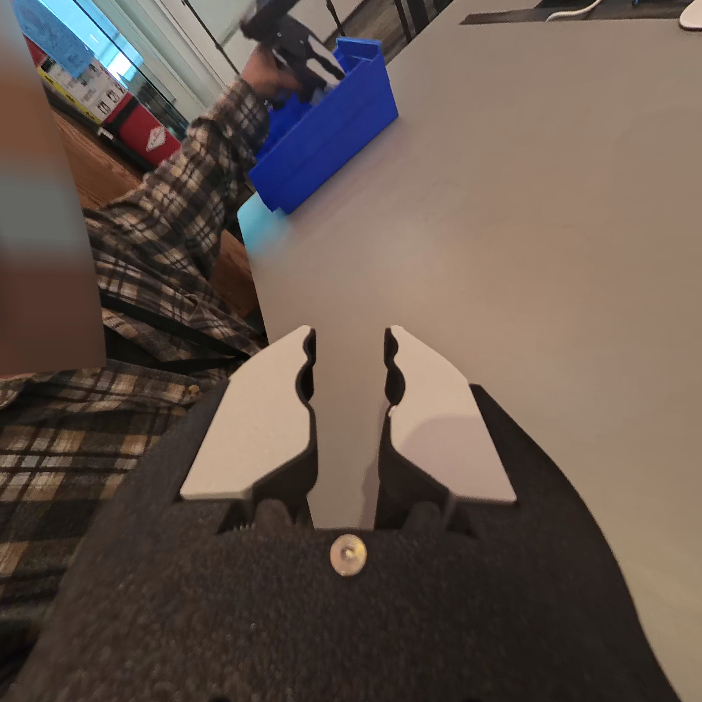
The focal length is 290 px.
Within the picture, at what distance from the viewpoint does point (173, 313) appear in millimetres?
382

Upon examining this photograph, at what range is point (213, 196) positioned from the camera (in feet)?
1.703

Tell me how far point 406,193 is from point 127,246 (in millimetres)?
391

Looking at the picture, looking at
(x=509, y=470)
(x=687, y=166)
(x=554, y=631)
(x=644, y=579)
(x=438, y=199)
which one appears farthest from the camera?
(x=438, y=199)

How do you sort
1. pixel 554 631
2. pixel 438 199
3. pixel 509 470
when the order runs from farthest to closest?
pixel 438 199
pixel 509 470
pixel 554 631

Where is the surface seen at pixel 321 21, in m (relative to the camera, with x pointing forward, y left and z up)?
(3.705, 0.370, 4.146)

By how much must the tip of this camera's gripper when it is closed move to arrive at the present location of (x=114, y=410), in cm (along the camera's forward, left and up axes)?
(13.1, 22.0, -6.4)

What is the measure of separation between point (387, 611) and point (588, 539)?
1.64 inches

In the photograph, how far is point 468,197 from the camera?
1.148 feet

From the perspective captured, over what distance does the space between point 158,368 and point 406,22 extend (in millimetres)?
2287

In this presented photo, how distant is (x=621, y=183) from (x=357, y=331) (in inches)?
10.92

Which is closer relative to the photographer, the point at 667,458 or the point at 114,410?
the point at 667,458

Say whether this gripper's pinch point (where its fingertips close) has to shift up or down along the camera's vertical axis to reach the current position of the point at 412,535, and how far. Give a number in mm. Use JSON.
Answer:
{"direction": "down", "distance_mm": 42}

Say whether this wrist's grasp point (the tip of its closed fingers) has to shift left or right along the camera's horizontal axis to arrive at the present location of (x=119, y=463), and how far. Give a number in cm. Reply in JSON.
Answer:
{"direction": "left", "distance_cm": 20.1}

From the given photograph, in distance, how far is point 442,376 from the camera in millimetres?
96

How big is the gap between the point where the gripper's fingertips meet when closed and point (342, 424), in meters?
0.181

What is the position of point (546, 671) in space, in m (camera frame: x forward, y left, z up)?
(0.038, -0.025, -0.042)

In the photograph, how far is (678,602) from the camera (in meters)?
0.149

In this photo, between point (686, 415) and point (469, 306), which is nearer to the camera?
point (686, 415)

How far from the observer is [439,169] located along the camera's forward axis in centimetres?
40.0

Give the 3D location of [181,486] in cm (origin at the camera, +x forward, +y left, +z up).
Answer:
(6.3, 3.6, -2.9)

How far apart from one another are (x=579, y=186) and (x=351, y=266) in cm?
25.5

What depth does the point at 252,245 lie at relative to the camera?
609mm

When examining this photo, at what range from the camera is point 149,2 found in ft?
9.969

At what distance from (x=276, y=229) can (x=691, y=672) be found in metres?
0.671

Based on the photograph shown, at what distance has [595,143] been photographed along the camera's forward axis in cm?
29.1

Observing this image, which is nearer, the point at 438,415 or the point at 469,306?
the point at 438,415
